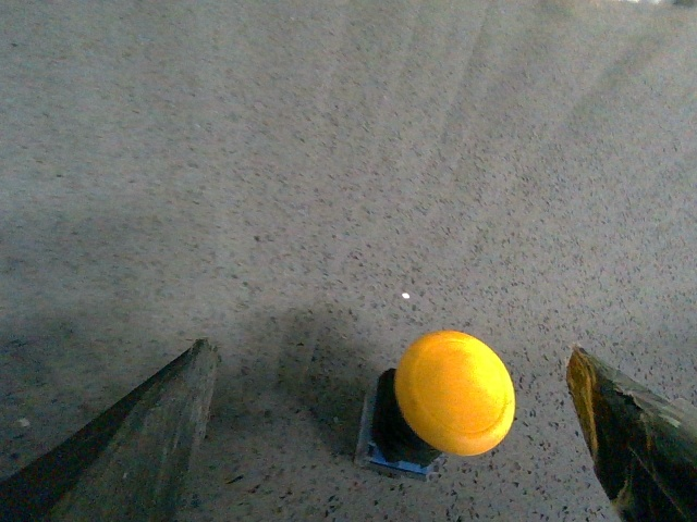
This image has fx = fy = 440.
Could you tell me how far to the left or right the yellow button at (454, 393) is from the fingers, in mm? 23 mm right or so.
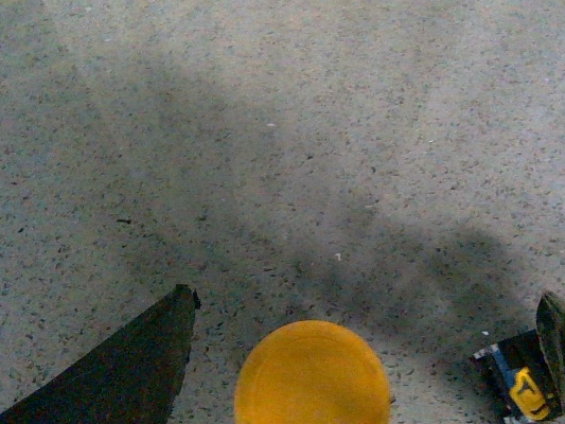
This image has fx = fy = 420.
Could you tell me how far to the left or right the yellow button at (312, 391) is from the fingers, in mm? 12 mm left or so.
